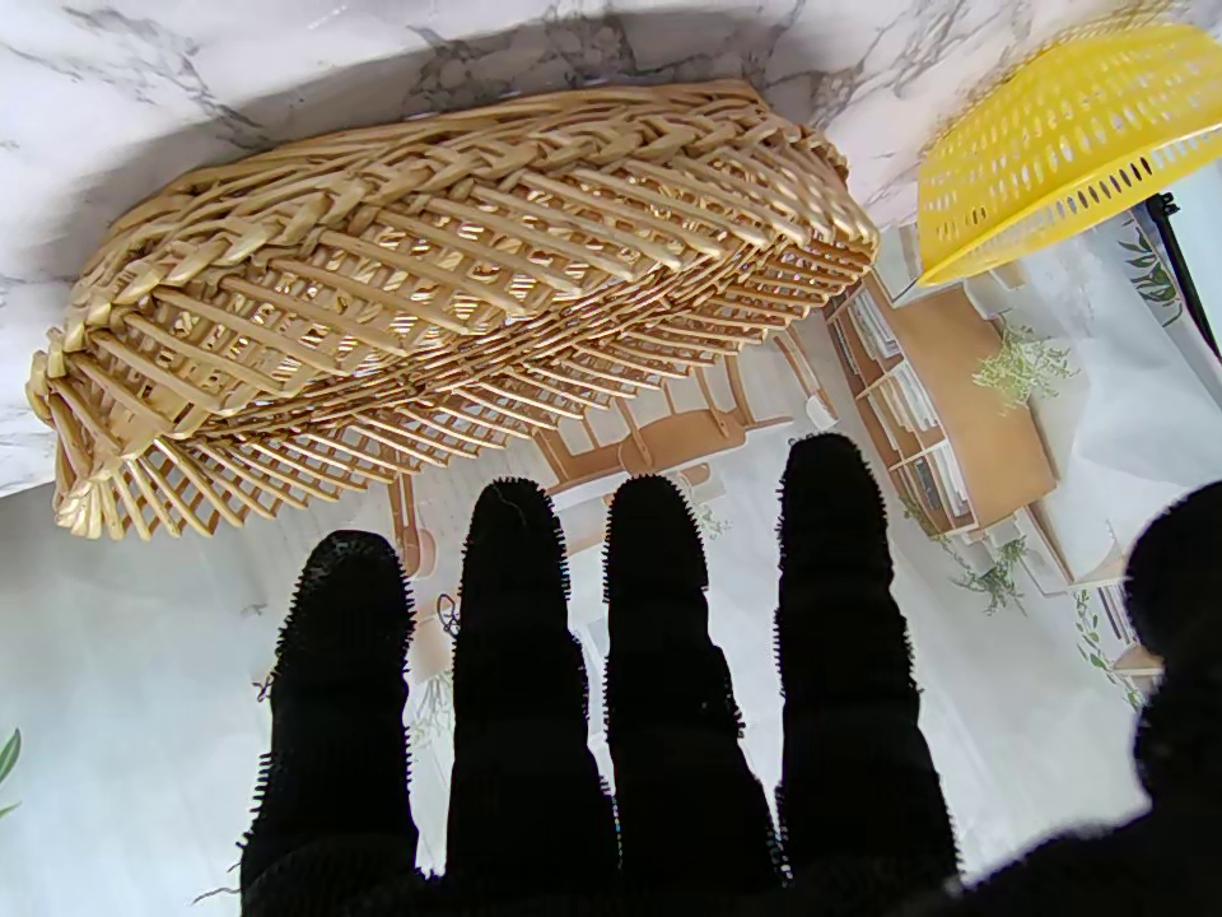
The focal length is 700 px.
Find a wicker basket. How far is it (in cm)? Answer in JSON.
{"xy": [437, 280], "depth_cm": 17.3}
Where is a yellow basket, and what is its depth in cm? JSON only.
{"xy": [1073, 139], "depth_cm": 31.5}
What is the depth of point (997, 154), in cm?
34.4
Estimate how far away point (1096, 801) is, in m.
0.928
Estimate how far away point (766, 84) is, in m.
0.264
